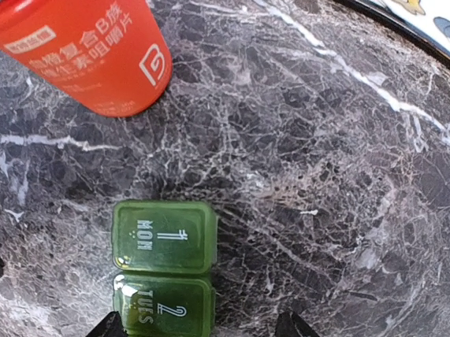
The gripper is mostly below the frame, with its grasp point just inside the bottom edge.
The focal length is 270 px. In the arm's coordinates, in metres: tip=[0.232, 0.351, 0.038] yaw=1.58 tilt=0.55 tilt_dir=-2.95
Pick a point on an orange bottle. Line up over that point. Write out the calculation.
Orange bottle: pixel (102, 50)
Going straight down, the gripper lands at: (202, 323)
Offset right in the image ≈ -0.029 m
Offset up in the image ≈ 0.095 m
Image right, in the arm's axes = (cos(yaw), sin(yaw)) = (cos(1.58), sin(1.58)) = (-0.009, 1.000)
Image up, in the arm's axes = (-sin(yaw), cos(yaw)) = (-1.000, -0.009)
Move = offset right · image right + offset up · image up = -0.029 · (-0.009, 1.000) + 0.095 · (-1.000, -0.009) = (-0.095, -0.030) m
New position = tip + move = (0.232, 0.351) + (-0.095, -0.030) = (0.137, 0.321) m
Length of the move = √((-0.095)² + (-0.030)²) = 0.100 m
Lined up already (within 0.02 m)? 0.100 ≥ 0.02, so no
